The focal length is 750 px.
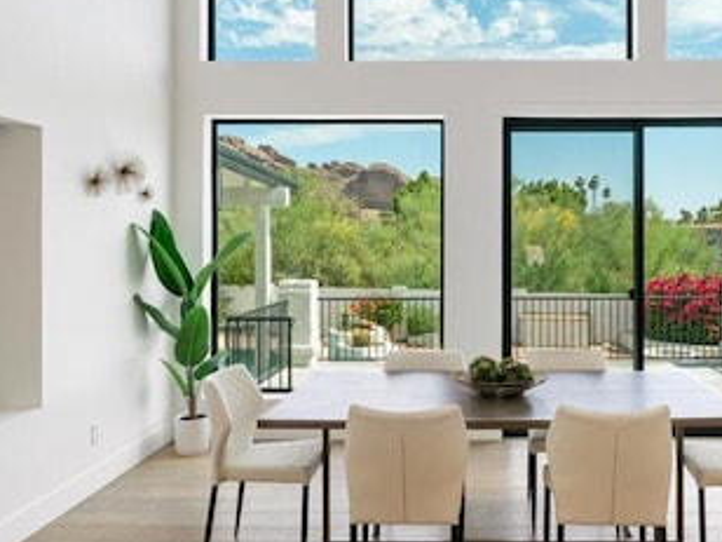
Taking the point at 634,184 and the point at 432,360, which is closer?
the point at 432,360

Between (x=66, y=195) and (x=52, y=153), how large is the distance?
10.3 inches

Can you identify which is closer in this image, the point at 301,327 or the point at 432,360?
the point at 432,360

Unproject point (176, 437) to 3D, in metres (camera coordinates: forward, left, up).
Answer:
(5.69, 1.27, -1.18)

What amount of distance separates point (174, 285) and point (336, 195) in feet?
4.71

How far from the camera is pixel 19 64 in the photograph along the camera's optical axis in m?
4.09

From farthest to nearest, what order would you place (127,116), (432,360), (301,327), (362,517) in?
(301,327), (127,116), (432,360), (362,517)

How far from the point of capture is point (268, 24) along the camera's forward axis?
6.12 m

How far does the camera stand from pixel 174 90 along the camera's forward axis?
6122 mm

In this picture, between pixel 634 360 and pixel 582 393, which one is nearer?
pixel 582 393

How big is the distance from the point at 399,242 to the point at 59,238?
2.54 meters

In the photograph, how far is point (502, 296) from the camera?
5.86m

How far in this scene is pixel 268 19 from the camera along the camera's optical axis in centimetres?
613

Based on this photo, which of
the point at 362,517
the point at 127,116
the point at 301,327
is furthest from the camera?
the point at 301,327

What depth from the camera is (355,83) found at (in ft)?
19.3

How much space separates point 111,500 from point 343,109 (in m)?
3.14

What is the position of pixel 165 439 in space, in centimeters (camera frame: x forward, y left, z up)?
(594, 141, -124)

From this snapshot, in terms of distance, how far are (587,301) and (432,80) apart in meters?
2.13

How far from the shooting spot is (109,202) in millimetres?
5049

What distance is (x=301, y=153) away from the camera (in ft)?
20.3

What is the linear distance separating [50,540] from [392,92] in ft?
12.1

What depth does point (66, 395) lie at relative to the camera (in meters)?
4.59

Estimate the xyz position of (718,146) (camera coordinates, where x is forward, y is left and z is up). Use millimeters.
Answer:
(5600, -2849, 991)
